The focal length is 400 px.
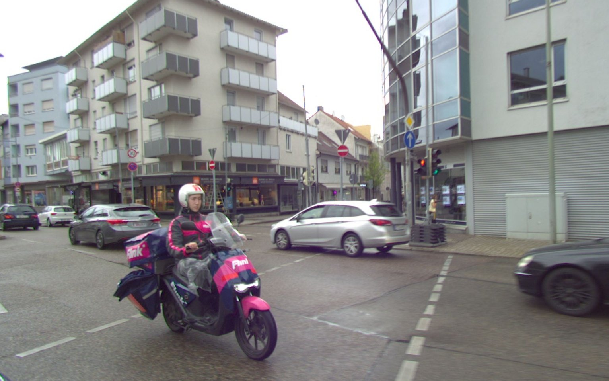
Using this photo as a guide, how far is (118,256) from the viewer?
12.0m

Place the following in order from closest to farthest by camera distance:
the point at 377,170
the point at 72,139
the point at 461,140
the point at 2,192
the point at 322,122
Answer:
1. the point at 461,140
2. the point at 72,139
3. the point at 377,170
4. the point at 322,122
5. the point at 2,192

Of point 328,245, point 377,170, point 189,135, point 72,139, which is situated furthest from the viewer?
point 377,170

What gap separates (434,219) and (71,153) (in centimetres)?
4241

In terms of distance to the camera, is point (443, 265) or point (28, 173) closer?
point (443, 265)

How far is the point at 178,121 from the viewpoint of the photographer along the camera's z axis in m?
28.9

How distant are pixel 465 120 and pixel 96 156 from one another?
3560 cm

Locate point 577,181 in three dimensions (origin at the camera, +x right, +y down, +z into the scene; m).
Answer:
(8.51, -0.27, 11.95)

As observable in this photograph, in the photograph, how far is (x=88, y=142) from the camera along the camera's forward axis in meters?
39.5

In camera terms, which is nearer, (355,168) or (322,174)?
(322,174)

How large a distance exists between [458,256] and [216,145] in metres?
23.8

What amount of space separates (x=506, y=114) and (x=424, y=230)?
5.79 meters

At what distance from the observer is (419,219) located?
10117 millimetres

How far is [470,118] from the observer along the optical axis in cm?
1393

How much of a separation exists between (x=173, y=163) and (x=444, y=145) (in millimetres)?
20172

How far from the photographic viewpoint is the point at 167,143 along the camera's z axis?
89.3ft

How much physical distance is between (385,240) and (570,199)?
22.3ft

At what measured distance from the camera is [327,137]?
55896mm

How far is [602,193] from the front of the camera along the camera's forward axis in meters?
11.5

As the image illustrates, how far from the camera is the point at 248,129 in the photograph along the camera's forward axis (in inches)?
1317

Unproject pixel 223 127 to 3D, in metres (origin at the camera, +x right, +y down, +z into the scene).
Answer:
(-6.30, -4.83, 31.69)

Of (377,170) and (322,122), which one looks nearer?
(377,170)

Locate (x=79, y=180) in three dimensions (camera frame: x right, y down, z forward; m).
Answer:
(-23.14, -1.02, 42.24)
